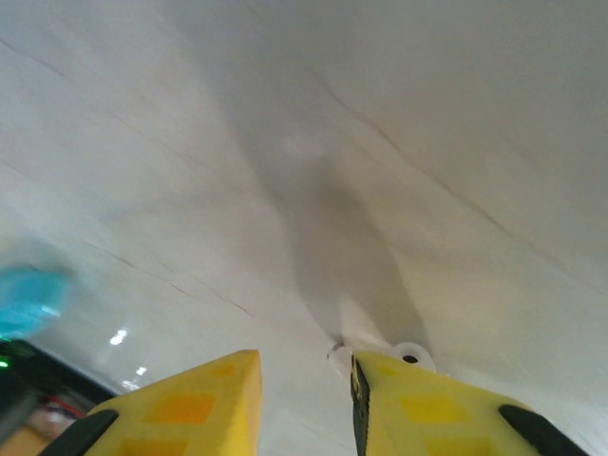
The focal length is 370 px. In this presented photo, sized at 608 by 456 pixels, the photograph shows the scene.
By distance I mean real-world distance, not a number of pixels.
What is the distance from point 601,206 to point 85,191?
0.437ft

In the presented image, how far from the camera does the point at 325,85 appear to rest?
66 millimetres

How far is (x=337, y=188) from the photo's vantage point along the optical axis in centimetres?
7.7

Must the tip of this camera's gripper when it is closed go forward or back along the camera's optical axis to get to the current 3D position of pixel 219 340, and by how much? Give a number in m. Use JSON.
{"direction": "forward", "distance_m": 0.047}

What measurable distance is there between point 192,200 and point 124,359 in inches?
5.81

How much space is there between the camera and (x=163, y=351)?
171mm

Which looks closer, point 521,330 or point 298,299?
point 521,330

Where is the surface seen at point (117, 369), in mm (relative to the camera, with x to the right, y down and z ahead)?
(-108, 83, 220)

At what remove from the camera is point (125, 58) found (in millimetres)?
81

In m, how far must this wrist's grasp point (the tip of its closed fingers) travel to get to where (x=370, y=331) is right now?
0.020

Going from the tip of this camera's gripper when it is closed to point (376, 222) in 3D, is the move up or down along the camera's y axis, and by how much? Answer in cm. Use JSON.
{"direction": "up", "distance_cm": 3.6}

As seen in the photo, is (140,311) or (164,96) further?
(140,311)

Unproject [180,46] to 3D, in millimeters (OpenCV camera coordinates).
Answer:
(-24, -36, 74)

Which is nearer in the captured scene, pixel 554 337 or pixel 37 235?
pixel 554 337

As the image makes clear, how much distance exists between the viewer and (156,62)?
0.078 m

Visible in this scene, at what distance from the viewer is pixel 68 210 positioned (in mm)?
133

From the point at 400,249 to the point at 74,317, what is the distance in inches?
7.60

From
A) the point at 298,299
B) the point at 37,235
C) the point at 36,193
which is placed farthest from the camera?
the point at 37,235

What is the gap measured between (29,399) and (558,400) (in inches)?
13.98

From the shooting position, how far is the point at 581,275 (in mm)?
65

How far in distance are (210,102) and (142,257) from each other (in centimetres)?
7.2

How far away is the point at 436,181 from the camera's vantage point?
0.220 feet

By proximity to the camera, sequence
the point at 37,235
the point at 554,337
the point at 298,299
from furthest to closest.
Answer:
the point at 37,235, the point at 298,299, the point at 554,337

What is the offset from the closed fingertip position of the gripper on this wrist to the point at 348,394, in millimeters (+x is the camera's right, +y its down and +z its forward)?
(15, 20, 30)

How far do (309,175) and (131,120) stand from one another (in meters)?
0.049

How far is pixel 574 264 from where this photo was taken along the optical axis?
6.5 centimetres

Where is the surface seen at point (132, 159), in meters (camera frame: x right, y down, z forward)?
(-0.045, -0.019, 0.101)
